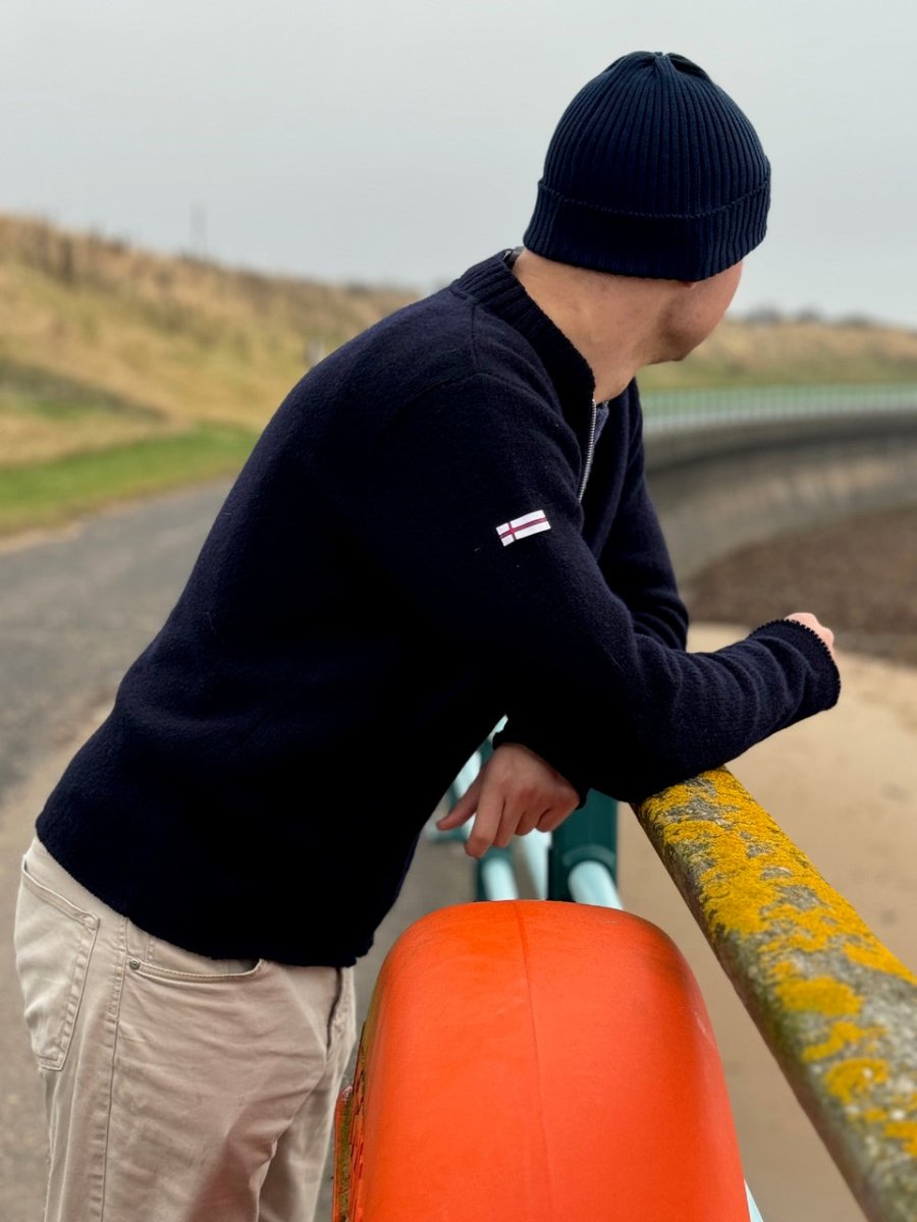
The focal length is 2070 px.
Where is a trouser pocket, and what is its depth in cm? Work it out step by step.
Location: (50, 965)
Edges: (25, 857), (55, 1068)
Size in pixels = sqrt((55 - 25)^2 + (1068 - 857)^2) = 213 px
Actual size: about 18.9 cm
Depth = focal length * actual size / size in pixels = 2070 * 18.9 / 213 = 183.7 cm
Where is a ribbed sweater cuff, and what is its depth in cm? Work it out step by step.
Location: (812, 655)
Edges: (780, 619), (837, 702)
Size in pixels = sqrt((837 - 780)^2 + (702 - 619)^2) = 101 px
Actual size: about 9.1 cm
Depth = focal length * actual size / size in pixels = 2070 * 9.1 / 101 = 186.5 cm
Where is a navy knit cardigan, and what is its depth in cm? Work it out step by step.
Location: (405, 640)
Edges: (99, 896), (637, 438)
Size in pixels = sqrt((637 - 99)^2 + (896 - 438)^2) = 707 px
Actual size: about 58.9 cm
Depth = focal length * actual size / size in pixels = 2070 * 58.9 / 707 = 172.5 cm
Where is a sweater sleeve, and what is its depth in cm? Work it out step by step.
Location: (558, 598)
Edges: (383, 433), (735, 756)
Size in pixels = sqrt((735 - 383)^2 + (756 - 433)^2) = 478 px
Actual size: about 37.6 cm
Depth = focal length * actual size / size in pixels = 2070 * 37.6 / 478 = 162.8 cm
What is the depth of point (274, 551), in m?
1.710
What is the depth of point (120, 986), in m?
1.807
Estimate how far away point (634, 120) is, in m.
1.702
